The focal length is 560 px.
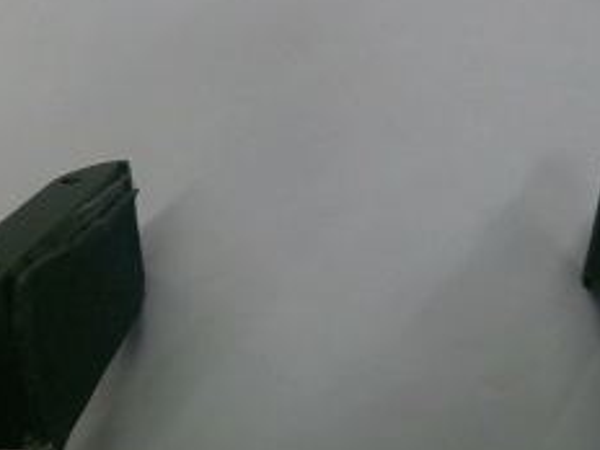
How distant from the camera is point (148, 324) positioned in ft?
0.329

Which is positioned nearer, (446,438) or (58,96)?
(446,438)

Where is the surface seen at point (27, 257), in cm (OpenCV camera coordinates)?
(-3.3, 0.4, 6.9)

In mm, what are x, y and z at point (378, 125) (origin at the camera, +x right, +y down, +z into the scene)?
(17, -22, 120)

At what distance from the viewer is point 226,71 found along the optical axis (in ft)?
0.417

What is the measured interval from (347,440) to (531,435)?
31 millimetres

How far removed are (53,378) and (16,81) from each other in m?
0.082

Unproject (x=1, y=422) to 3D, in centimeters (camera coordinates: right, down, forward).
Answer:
(-3.5, 2.4, 6.9)

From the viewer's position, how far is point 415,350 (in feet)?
0.331

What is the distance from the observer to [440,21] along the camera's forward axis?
0.431 ft

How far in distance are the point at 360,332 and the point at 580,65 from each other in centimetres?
8.1

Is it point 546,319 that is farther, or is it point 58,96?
point 58,96

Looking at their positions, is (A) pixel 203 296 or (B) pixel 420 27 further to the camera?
(B) pixel 420 27

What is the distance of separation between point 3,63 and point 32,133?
0.071ft

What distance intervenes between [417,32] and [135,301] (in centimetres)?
8.7

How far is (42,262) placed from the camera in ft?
0.229

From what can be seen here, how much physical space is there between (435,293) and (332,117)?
0.044m

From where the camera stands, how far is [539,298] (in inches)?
4.09

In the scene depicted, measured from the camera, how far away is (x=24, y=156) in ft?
0.386

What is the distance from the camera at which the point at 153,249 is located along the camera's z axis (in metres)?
0.109

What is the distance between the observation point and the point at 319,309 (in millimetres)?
105
